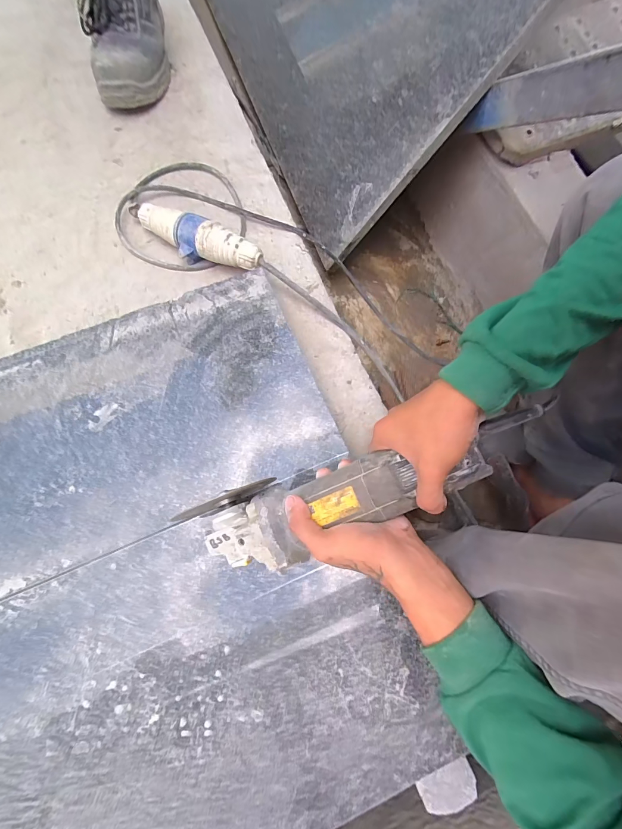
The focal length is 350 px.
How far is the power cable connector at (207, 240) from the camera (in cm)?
50.3
